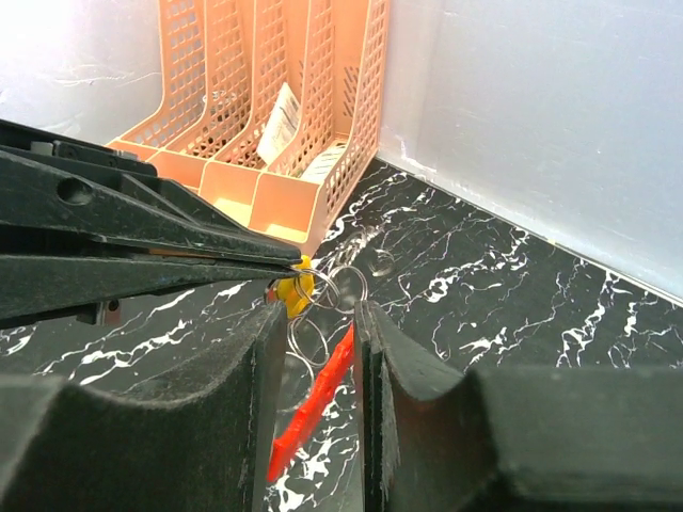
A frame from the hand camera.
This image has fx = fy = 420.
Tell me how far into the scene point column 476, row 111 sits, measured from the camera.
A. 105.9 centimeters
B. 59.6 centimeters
B
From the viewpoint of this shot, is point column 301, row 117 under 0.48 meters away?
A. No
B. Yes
A
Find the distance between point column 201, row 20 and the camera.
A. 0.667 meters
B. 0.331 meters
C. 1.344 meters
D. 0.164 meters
A
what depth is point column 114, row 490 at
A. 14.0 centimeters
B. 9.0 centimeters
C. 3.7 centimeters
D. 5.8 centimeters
C
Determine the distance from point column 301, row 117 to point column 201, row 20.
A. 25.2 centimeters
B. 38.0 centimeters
A
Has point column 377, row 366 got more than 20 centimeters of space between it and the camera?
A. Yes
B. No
B
